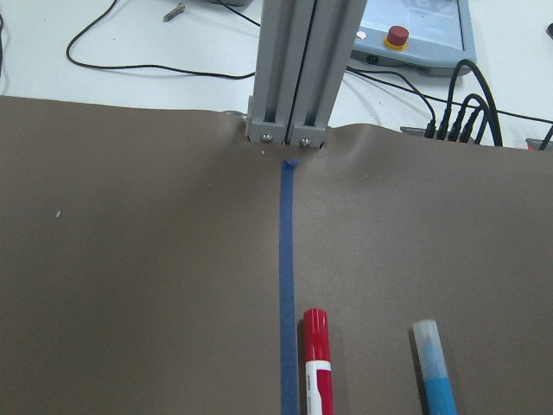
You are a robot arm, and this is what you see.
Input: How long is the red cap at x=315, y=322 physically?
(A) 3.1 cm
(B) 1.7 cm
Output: A
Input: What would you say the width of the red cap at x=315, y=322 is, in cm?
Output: 1.5 cm
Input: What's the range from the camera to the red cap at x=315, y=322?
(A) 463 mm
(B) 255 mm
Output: B
